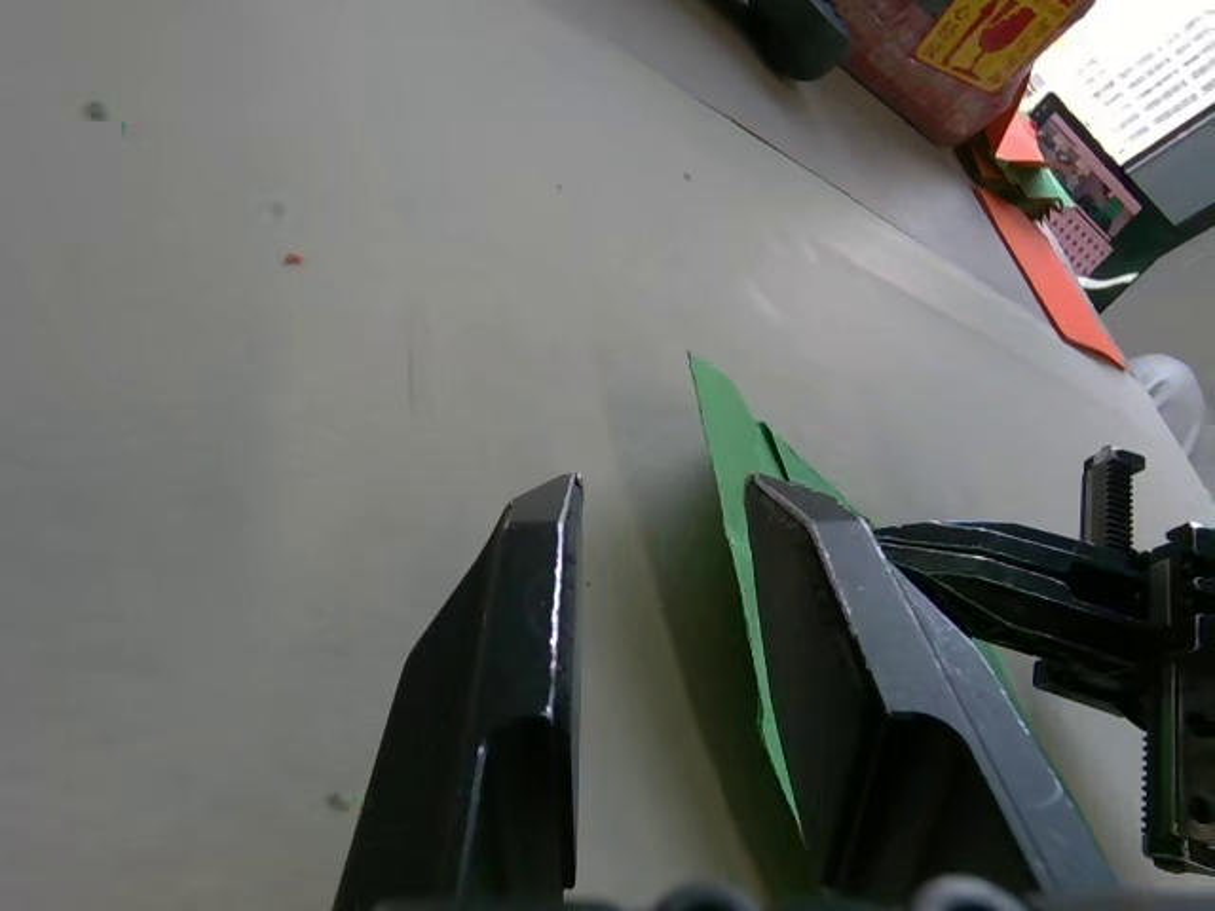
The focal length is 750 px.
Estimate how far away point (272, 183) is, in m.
0.157
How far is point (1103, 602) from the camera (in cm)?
19.7
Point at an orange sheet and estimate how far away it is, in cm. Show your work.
Location: (1060, 295)
Edge pixels: (998, 197), (1098, 356)
Apparent size = √((1098 − 998)² + (356 − 197)²) = 188 px
Real size ≈ 16.1 cm
Distance from the camera = focal length × real size / apparent size = 750 × 16.1 / 188 = 64.2 cm
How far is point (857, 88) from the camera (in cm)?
55.7
